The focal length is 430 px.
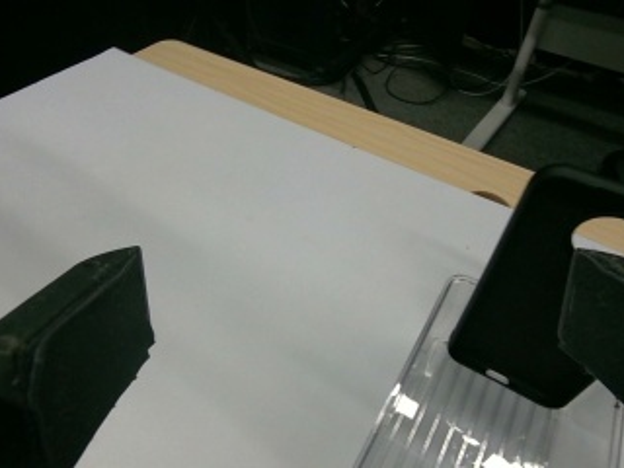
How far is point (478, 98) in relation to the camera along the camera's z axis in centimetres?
166.3

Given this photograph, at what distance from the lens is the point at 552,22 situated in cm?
134.7

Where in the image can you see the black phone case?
(554,291)

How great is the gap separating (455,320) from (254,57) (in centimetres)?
170.3

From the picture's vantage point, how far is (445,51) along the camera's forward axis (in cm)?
164.2

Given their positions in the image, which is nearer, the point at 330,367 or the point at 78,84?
the point at 330,367

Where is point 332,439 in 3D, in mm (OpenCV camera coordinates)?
(13, 127, 261)

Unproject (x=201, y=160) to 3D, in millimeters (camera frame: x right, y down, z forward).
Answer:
(-113, -75, 436)

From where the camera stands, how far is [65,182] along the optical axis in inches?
16.33

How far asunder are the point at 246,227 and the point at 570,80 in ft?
6.218

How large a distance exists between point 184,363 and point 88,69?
455mm

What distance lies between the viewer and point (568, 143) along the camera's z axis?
1.483 metres

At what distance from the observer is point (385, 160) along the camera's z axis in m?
0.435

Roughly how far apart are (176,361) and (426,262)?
207mm

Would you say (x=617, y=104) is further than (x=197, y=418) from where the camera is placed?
Yes

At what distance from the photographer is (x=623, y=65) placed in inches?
51.84

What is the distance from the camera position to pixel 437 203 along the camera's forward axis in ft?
1.292

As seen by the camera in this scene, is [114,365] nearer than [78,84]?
Yes
